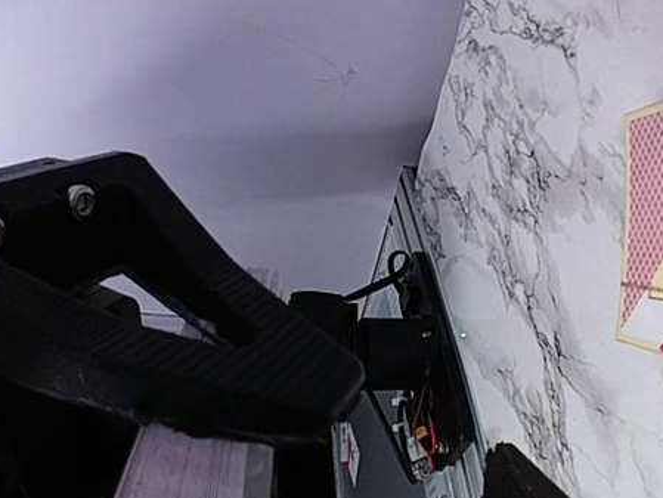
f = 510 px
Depth reading at the spot at (167,40) (inches)? Leave out the unit. 17.6
Which is further off, the spot at (465,68) or the spot at (36,186)? spot at (465,68)
Which is farther from the spot the photo was taken from, the spot at (629,164) or the spot at (570,31)? spot at (570,31)
Does the spot at (11,204) or the spot at (397,101) sit farther from the camera? spot at (397,101)
Q: distance between the spot at (465,68) and the spot at (397,101) (inches)? Leave out the unit. 4.8
Distance, the spot at (11,204) to the spot at (570,31) (inches)? Leave out the unit. 10.8
Estimate the real-world distance between the spot at (167,40) and the spot at (629,164). (Unit: inches) Leave out the unit. 16.7
